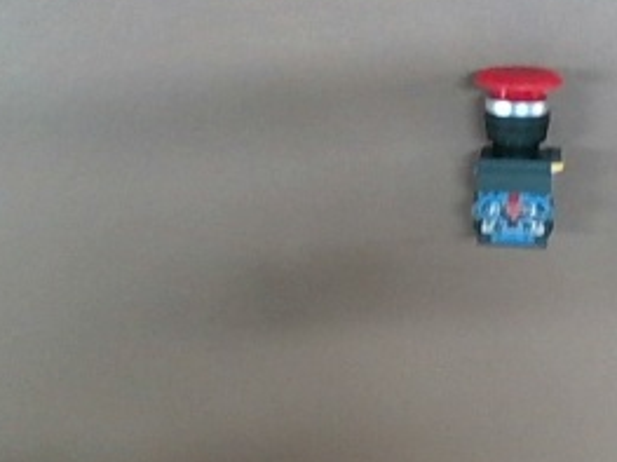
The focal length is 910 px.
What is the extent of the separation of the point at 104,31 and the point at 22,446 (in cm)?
22.3

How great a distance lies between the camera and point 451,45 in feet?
1.341

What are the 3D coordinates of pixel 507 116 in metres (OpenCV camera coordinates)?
(0.086, -0.050, 0.383)

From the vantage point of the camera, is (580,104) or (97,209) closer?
(580,104)

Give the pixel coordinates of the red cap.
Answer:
(514, 85)

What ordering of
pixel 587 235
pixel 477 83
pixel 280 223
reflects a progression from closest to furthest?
pixel 477 83, pixel 587 235, pixel 280 223

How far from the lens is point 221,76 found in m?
0.439

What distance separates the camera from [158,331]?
481mm

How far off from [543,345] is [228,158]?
177mm

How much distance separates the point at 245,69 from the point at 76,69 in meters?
0.082

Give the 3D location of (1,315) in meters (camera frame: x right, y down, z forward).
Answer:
(-0.152, 0.041, 0.498)

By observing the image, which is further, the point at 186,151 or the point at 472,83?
the point at 186,151

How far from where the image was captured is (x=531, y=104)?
1.245ft

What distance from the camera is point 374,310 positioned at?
451 millimetres

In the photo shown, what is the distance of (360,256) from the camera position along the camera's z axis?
1.461ft

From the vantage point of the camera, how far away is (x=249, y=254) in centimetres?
45.9

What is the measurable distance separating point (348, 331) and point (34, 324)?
0.529ft

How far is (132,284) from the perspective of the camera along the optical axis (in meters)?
0.477
